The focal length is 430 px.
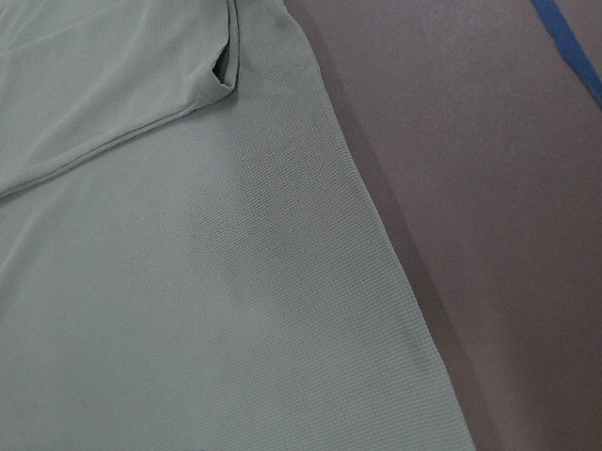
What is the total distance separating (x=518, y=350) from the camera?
20.9 centimetres

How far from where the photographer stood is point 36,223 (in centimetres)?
37.1

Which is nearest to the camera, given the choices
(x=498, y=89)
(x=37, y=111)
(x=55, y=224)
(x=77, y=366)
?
(x=498, y=89)

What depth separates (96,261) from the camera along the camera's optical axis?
0.335 meters

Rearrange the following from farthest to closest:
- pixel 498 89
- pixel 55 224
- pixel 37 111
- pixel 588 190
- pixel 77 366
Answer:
pixel 37 111
pixel 55 224
pixel 77 366
pixel 498 89
pixel 588 190

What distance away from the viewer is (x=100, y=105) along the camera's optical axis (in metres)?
0.357

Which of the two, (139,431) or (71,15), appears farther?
(71,15)

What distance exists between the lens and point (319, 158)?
269 mm

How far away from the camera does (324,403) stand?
24.2 centimetres

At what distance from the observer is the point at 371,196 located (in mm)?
254

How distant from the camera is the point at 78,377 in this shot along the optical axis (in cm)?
32.3

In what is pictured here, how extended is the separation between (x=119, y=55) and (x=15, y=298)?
22.2 centimetres

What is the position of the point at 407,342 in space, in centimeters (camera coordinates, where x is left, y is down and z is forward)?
(-5.5, 6.2, 22.8)

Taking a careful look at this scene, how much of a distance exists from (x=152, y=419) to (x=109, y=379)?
0.157 feet

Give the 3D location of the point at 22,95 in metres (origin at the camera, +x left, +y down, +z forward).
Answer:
(0.265, -0.122, 0.410)

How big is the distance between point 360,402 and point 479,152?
14.9 cm

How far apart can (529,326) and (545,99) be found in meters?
0.116

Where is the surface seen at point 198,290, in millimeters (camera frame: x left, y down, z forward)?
(70, 45, 291)

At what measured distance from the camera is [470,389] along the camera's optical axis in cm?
21.5

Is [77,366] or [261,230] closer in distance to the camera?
[261,230]

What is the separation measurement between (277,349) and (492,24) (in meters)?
0.223

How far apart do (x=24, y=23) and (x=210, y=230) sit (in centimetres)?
32.6
